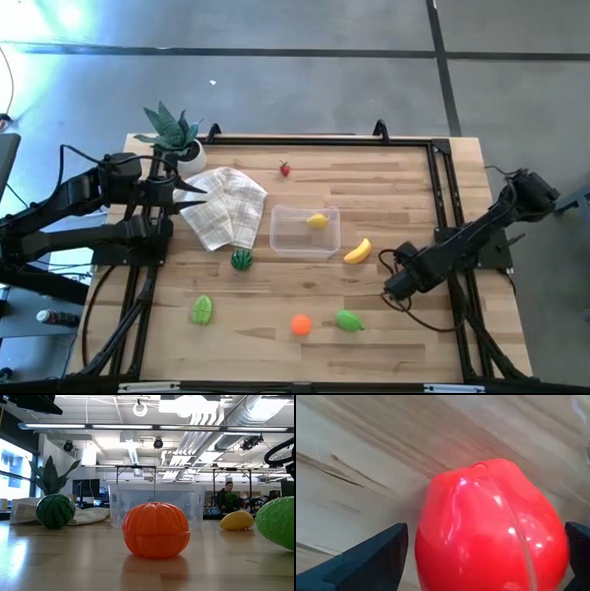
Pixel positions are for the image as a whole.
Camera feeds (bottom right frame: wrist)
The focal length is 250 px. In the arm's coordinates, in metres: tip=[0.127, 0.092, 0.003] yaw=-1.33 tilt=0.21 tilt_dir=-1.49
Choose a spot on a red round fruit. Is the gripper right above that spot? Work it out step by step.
Red round fruit: at (492, 539)
Spot straight below the gripper: (487, 532)
Offset right in the image ~ -0.007 m (as if seen from straight overhead; perspective puts the point's pixel right of the landing spot)
Offset up in the image ~ 0.014 m (as if seen from straight overhead; perspective puts the point's pixel below the landing spot)
Image right, in the arm's axes = (cos(yaw), sin(yaw)) = (cos(-1.33), sin(-1.33)) = (0.238, -0.971)
Image up, in the arm's axes = (-sin(yaw), cos(yaw)) = (0.971, 0.238)
Move = offset right * image right + offset up * image up = -0.007 * (0.238, -0.971) + 0.014 * (0.971, 0.238) = (0.012, 0.010) m
Target = tip + move = (0.127, 0.092) + (0.012, 0.010) = (0.139, 0.102) m
Length of the move = sqrt(0.012**2 + 0.010**2) = 0.016 m
Lined up (within 0.02 m)? 0.016 < 0.02, so yes
